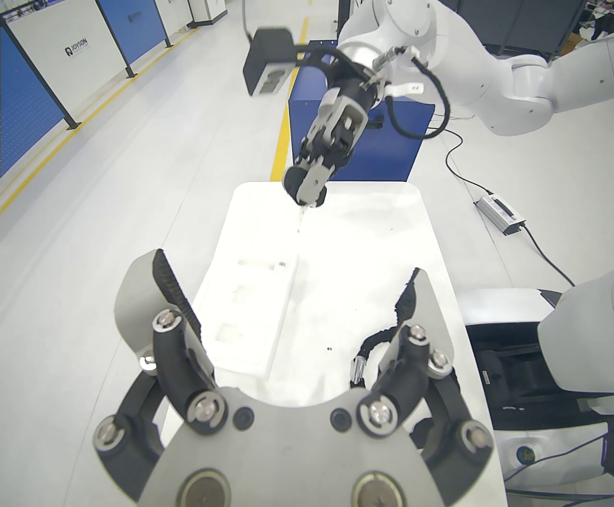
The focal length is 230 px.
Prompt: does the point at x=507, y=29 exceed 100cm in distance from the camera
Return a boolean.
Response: true

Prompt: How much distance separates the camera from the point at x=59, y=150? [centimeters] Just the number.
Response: 222.3

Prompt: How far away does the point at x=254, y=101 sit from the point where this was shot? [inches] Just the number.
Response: 94.3

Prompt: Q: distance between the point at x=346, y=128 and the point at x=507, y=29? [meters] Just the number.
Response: 4.700

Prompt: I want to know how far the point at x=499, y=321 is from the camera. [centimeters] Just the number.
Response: 69.5

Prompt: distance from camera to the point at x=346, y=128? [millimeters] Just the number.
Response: 239

